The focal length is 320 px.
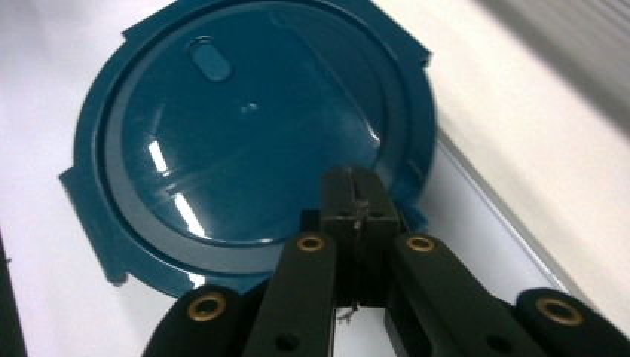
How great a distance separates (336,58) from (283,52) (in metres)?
0.023

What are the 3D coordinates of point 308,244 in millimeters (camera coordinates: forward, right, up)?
(76, -1, -15)

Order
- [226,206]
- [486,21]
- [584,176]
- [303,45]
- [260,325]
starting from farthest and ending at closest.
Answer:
[486,21], [584,176], [303,45], [226,206], [260,325]

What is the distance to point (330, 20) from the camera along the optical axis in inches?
5.56

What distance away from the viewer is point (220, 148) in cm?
12.1

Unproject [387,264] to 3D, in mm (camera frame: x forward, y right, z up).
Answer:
(78, 18, -20)

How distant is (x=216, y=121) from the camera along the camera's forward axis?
0.411 feet

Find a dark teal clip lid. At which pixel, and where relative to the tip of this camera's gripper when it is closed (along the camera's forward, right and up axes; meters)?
(245, 134), offset (0.010, -0.035, 0.025)

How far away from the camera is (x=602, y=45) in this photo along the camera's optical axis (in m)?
0.190

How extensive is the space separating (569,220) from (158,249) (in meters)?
0.186

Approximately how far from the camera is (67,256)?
0.184 metres

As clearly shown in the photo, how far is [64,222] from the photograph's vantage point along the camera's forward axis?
19.1cm

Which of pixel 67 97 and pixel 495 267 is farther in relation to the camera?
pixel 67 97

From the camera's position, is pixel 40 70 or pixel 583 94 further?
pixel 40 70

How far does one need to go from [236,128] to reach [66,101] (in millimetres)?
176

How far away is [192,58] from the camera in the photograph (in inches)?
5.47

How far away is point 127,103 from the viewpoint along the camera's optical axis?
0.131 m

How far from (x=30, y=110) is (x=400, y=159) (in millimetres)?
253
